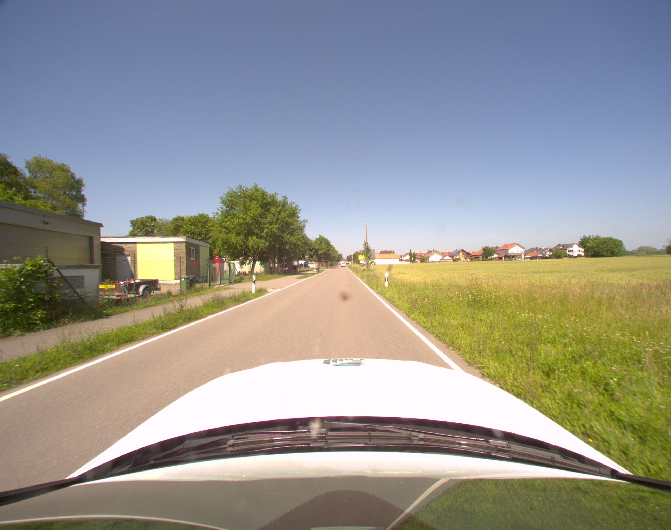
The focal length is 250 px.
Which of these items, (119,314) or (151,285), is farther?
(151,285)

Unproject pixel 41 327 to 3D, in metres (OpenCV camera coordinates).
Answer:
(-7.59, 1.61, 6.37)

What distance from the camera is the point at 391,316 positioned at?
732cm

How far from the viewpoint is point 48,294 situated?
672cm

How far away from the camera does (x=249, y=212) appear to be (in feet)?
105

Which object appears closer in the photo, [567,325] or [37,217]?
[567,325]

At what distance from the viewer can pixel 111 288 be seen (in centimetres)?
1024

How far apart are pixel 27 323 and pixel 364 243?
34.0 m

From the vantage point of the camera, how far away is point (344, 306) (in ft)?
30.2

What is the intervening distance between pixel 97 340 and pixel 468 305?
9.02 metres

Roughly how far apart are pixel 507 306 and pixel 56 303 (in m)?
12.4

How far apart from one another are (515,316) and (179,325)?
833cm

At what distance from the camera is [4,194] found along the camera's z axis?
1100 inches

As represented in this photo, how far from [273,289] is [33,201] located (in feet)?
142

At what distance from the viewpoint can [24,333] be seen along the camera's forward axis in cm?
595

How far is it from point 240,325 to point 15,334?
5.03 metres

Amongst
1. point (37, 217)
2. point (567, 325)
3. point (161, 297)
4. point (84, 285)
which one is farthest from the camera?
point (37, 217)

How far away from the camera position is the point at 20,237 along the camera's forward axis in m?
12.9

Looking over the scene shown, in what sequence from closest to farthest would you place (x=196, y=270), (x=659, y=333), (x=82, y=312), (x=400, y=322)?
1. (x=659, y=333)
2. (x=400, y=322)
3. (x=82, y=312)
4. (x=196, y=270)

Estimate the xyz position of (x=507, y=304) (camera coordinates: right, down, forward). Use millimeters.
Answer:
(4603, 1113, 6918)

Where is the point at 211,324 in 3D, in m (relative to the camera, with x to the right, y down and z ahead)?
(-3.40, 1.60, 6.65)

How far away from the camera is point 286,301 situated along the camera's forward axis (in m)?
10.7

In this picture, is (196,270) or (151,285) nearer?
(151,285)
